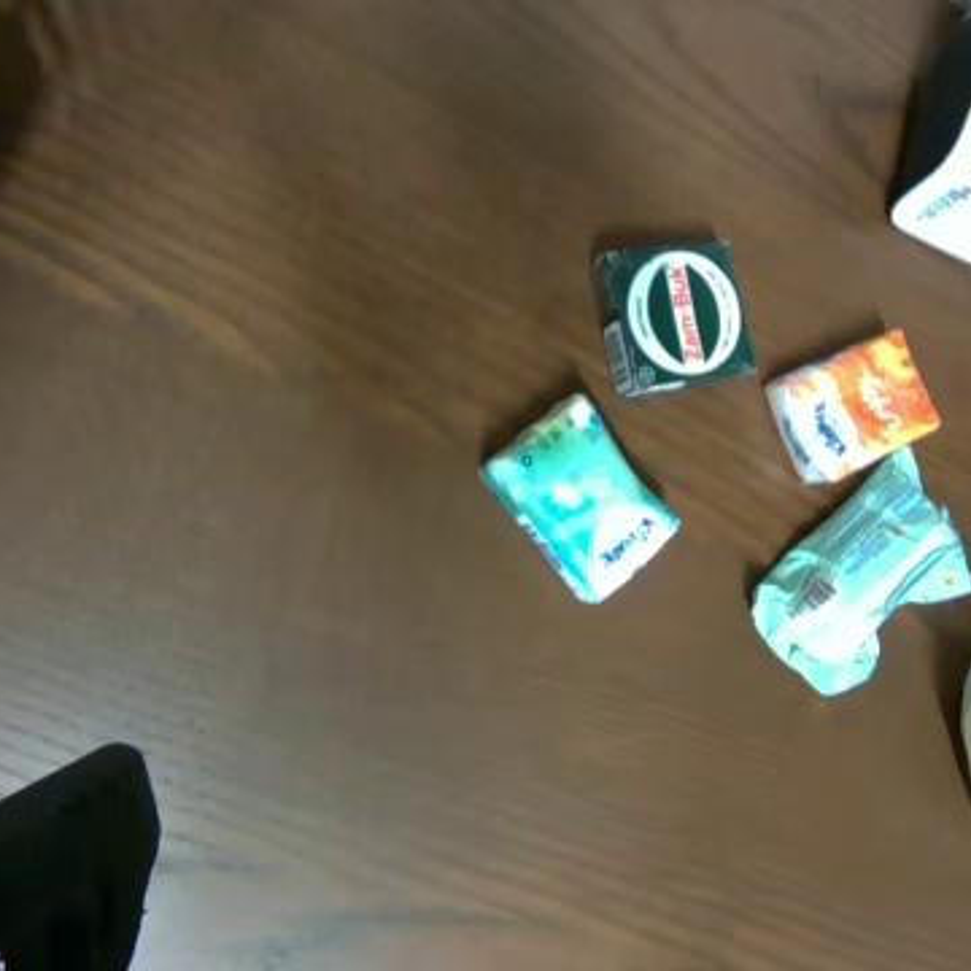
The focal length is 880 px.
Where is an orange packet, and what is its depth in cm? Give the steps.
Position in the image: (850, 405)
Edges: (832, 358), (874, 460)
Span in the image = √((874 − 832)² + (460 − 358)²) = 110 px
Real span ≈ 5.2 cm
Distance from the camera = focal length × real span ÷ span in the image = 880 × 5.2 ÷ 110 = 41.6 cm
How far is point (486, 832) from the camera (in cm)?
36.6
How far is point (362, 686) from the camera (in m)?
0.35
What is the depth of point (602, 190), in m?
0.41
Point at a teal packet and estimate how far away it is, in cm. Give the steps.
Position in the image: (570, 489)
Edges: (527, 429), (638, 568)
Span in the image = √((638 − 527)² + (568 − 429)²) = 178 px
Real span ≈ 7.5 cm
Distance from the camera = focal length × real span ÷ span in the image = 880 × 7.5 ÷ 178 = 37.1 cm
